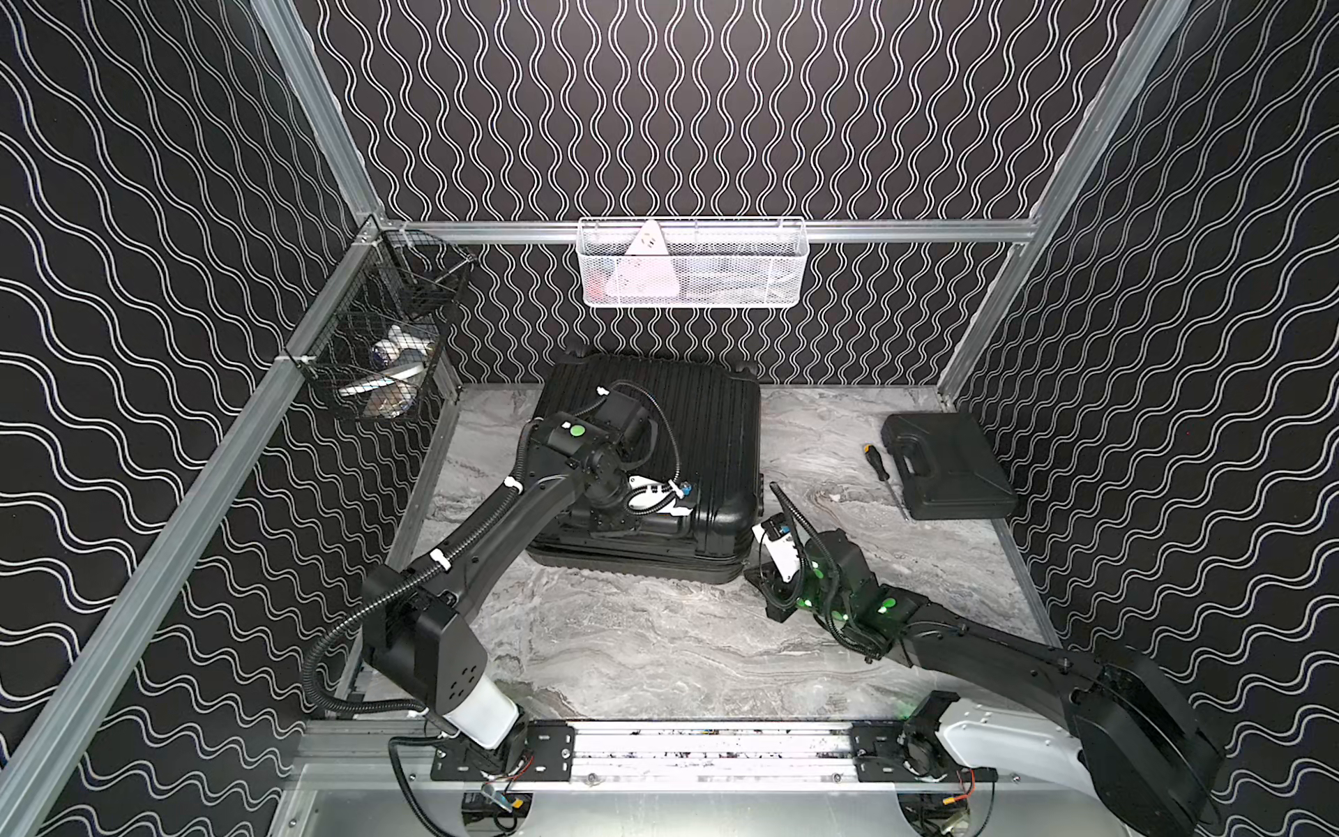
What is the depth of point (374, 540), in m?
0.97
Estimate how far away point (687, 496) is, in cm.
69.3
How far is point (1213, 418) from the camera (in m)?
0.63
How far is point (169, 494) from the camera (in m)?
0.57
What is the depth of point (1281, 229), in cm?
55.7
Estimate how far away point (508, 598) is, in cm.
90.7
